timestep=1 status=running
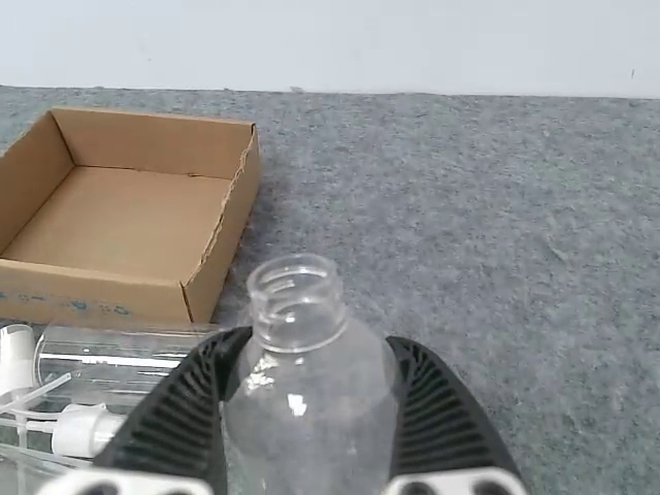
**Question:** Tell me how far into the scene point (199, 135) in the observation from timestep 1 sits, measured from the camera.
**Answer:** 35.2 cm

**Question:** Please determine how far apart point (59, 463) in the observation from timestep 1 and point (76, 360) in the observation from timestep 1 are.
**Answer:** 5.4 cm

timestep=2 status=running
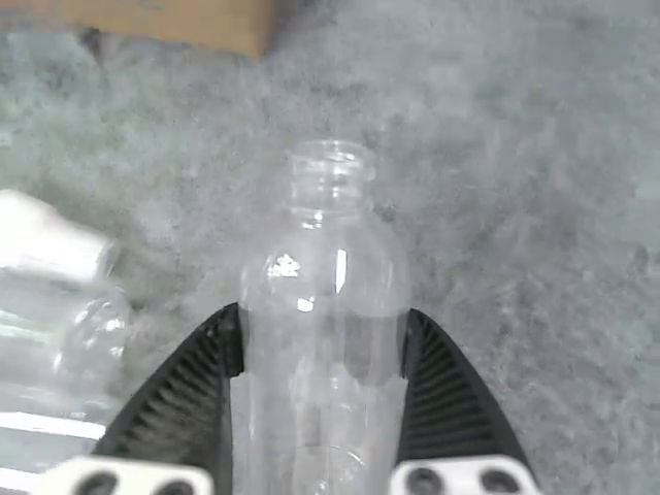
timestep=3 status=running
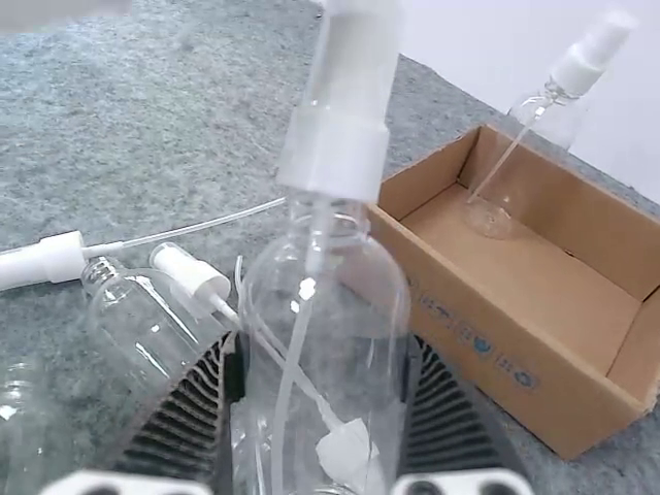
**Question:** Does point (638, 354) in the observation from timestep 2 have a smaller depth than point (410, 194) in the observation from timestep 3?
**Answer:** Yes

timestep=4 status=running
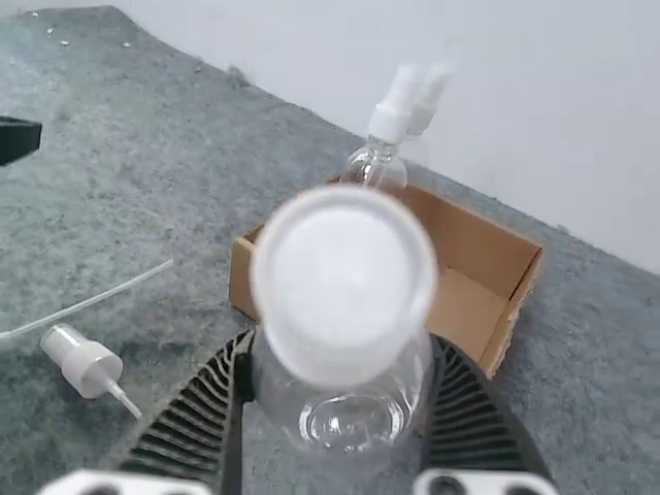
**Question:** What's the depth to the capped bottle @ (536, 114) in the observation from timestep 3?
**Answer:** 26.5 cm

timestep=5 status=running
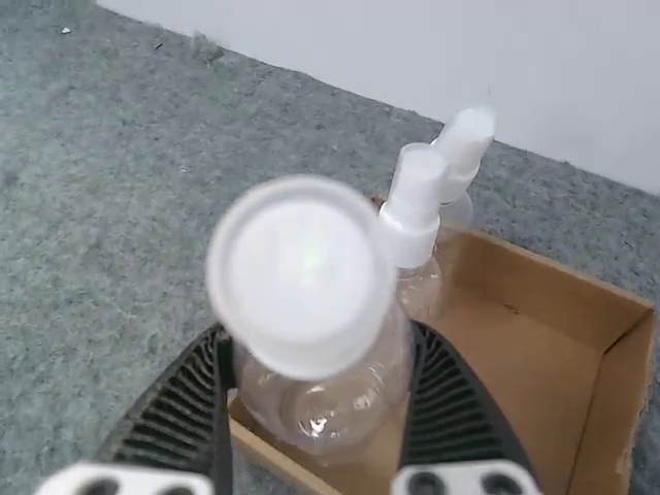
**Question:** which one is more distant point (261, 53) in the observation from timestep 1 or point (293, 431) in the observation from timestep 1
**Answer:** Point (261, 53) in the observation from timestep 1

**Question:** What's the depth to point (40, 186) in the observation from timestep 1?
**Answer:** 34.6 cm

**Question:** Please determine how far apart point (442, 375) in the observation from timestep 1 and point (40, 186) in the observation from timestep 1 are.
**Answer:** 35.3 cm

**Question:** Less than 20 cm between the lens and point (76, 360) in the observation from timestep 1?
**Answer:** No

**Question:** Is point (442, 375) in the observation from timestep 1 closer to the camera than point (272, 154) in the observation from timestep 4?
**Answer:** Yes

